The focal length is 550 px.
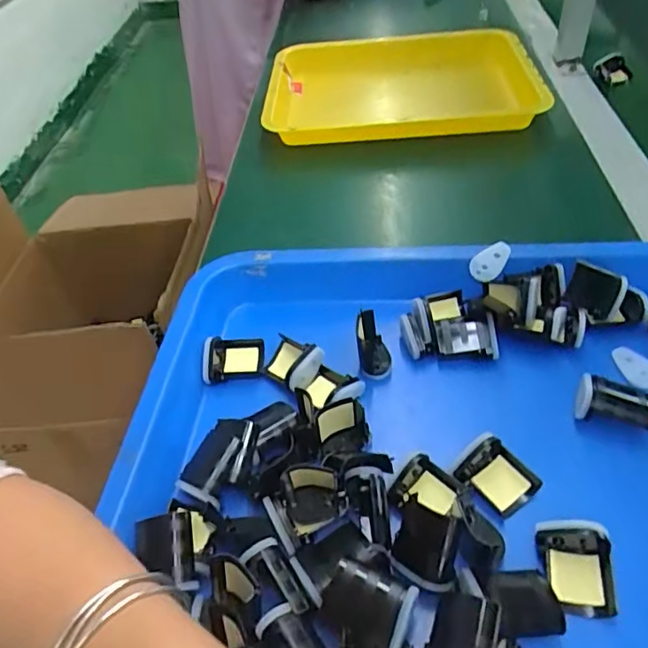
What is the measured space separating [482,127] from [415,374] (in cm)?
36.3

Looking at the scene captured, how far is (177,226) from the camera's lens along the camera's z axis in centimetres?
117.6

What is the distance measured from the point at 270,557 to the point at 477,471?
0.14 metres

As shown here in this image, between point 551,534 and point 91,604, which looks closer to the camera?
point 91,604

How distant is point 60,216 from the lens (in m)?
1.19

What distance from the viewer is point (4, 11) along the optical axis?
1980mm

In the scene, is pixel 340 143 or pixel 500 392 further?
pixel 340 143

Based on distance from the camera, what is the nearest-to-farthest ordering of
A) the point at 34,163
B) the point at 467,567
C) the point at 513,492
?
the point at 467,567, the point at 513,492, the point at 34,163

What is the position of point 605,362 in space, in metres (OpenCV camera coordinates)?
(0.196, 0.027, 0.383)

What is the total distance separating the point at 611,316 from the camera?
40.1 cm

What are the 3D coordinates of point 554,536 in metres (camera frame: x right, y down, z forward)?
(0.124, 0.114, 0.294)

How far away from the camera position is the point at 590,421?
0.35 metres

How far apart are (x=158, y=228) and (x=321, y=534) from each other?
100.8 cm

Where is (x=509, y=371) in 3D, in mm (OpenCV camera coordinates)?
(131, 33, 388)

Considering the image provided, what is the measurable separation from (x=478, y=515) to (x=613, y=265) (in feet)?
0.72

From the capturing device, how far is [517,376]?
384 mm

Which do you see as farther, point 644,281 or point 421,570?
point 644,281

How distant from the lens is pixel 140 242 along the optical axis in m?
1.23

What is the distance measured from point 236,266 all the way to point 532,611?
0.31m

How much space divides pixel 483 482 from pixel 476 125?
44.3 cm

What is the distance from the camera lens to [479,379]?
390 millimetres

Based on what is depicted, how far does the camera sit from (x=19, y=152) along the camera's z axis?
7.477ft

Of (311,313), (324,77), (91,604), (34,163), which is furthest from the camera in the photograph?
(34,163)
